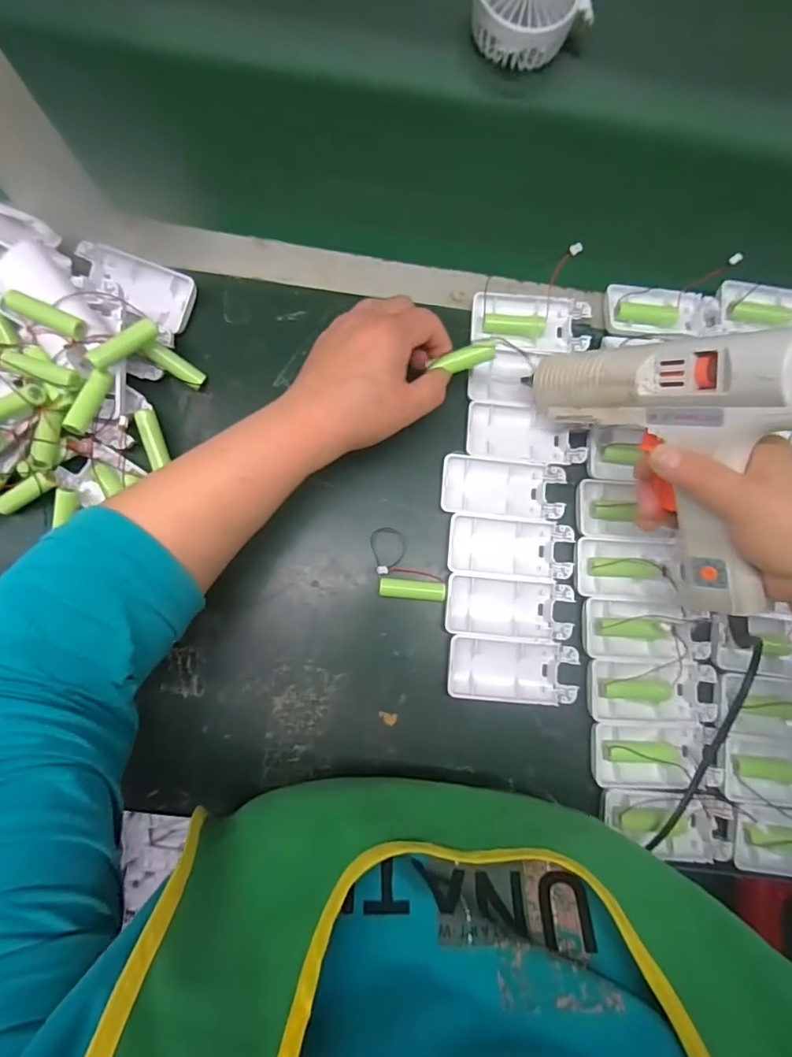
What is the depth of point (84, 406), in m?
0.346
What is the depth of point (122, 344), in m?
0.345
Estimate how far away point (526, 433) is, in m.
0.396
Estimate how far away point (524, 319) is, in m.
0.400
